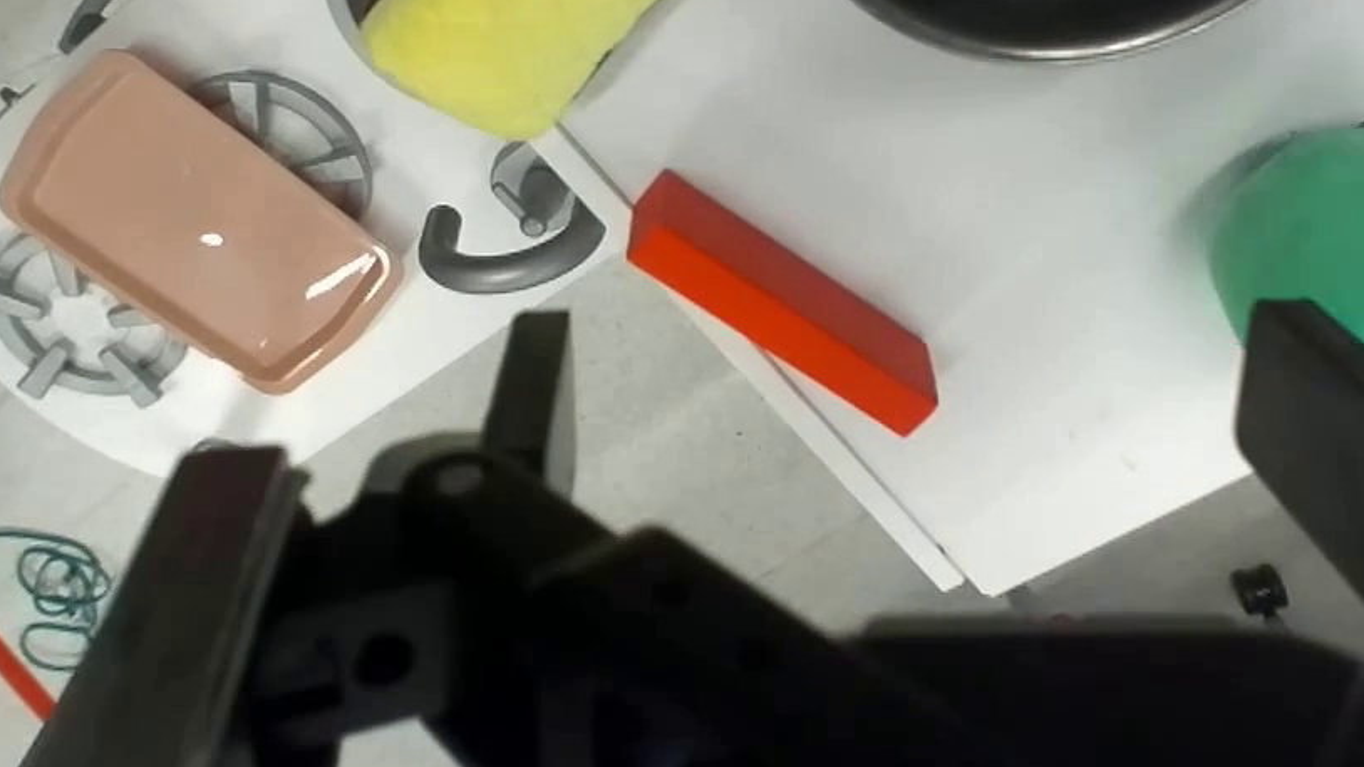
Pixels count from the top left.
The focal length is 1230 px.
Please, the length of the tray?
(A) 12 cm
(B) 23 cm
(B)

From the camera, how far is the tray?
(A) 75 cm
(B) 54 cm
(A)

